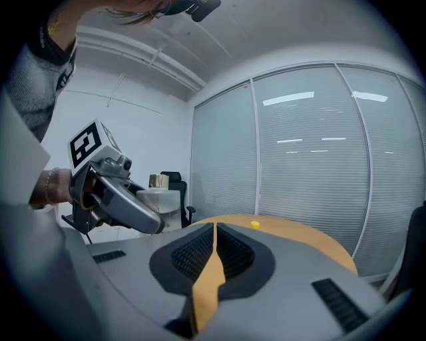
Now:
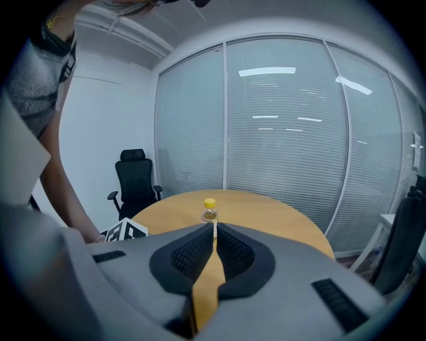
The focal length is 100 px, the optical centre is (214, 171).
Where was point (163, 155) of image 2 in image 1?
[196, 178]
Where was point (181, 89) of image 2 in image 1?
[214, 122]
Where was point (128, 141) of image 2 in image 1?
[167, 164]
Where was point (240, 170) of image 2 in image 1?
[271, 195]
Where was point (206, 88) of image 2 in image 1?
[237, 121]
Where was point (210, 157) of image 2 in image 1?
[243, 183]
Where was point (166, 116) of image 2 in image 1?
[201, 145]
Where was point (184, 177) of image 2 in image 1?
[217, 200]
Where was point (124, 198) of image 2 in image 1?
hidden
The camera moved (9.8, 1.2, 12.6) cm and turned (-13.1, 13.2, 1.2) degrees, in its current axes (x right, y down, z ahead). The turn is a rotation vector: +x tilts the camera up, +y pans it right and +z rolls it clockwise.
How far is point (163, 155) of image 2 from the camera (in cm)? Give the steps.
In image 1: (196, 178)
Lens distortion: small
Without the rotation = (196, 178) rotated by (13.1, -13.2, -1.2) degrees = (170, 155)
Shift in x = 170 - 163 = 7 px, too small to triangulate
Depth by eye ~ 127.2 cm
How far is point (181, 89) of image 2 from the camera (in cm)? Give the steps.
In image 1: (214, 122)
Lens distortion: too large to triangulate
Depth by eye ~ 97.9 cm
